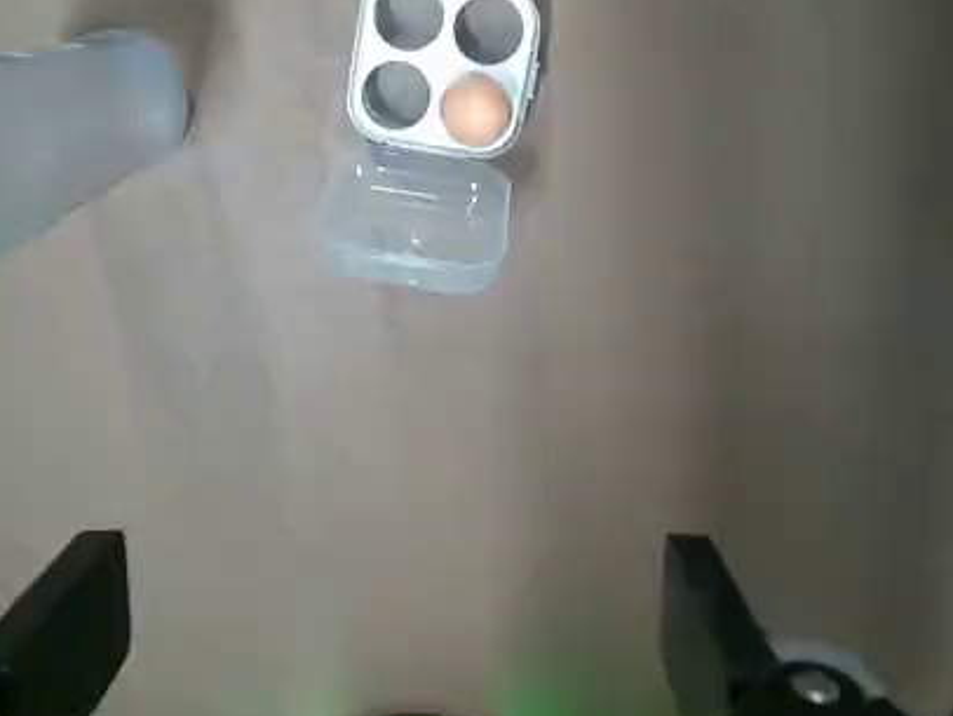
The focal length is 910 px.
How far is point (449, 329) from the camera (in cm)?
61.4
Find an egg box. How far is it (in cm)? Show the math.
Position in the image: (449, 38)
Endpoints: (353, 48), (536, 75)
Apparent size = √((536 − 353)² + (75 − 48)²) = 185 px
Physical size ≈ 10.9 cm
Depth = focal length × physical size / apparent size = 910 × 10.9 / 185 = 53.6 cm
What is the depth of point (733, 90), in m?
0.56
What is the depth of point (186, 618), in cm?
68.9
